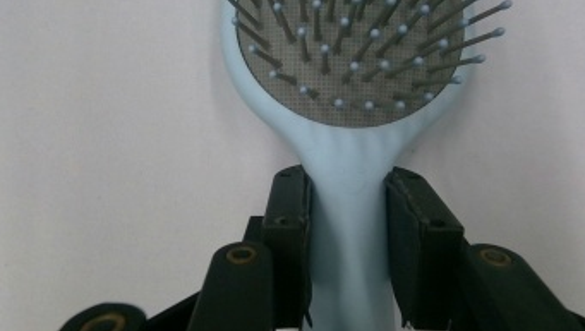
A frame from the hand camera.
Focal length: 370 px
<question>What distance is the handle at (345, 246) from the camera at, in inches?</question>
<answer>around 3 inches</answer>
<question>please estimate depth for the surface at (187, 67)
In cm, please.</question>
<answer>around 12 centimeters</answer>
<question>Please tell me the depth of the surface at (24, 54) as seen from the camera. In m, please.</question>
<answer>around 0.13 meters</answer>
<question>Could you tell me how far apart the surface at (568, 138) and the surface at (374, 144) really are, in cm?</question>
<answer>around 7 centimeters</answer>
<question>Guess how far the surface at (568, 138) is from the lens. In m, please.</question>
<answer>around 0.11 meters</answer>
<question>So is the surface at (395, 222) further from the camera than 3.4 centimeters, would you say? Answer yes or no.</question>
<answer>yes</answer>
